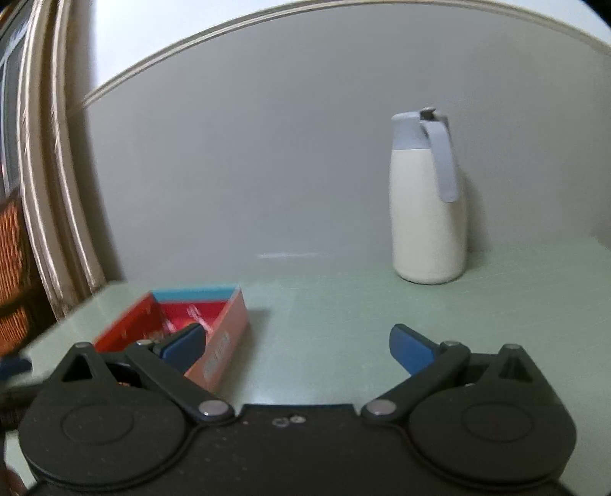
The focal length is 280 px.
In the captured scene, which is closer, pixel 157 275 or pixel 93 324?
pixel 93 324

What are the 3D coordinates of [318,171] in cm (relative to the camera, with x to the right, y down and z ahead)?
(3.8, -16.8, 51.9)

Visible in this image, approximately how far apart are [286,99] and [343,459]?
21.83 inches

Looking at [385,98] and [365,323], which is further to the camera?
[385,98]

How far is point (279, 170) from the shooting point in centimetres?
53.3

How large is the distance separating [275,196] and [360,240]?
18.9 centimetres

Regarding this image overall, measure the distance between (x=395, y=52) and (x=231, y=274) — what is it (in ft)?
1.913

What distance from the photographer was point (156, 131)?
0.547 meters

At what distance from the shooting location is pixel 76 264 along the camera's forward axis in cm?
63.0

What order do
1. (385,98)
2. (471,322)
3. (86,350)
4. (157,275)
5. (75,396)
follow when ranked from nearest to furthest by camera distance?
(75,396)
(86,350)
(471,322)
(385,98)
(157,275)

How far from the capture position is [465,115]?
417 mm

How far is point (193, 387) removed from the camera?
0.064 m

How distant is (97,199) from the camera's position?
645mm

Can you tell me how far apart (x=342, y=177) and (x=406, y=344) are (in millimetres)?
445

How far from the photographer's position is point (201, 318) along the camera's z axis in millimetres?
413

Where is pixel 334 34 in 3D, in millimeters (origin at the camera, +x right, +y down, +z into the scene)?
(69, -428, 410)

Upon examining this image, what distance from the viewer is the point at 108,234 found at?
677mm

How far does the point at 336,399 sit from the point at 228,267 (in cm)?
44.4

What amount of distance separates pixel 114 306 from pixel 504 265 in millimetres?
782

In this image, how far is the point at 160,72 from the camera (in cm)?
49.2

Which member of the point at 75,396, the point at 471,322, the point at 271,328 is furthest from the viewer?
the point at 271,328

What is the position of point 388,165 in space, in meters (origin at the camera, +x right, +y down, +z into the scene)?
(0.167, -0.175, 0.487)

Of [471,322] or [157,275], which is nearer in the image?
[471,322]
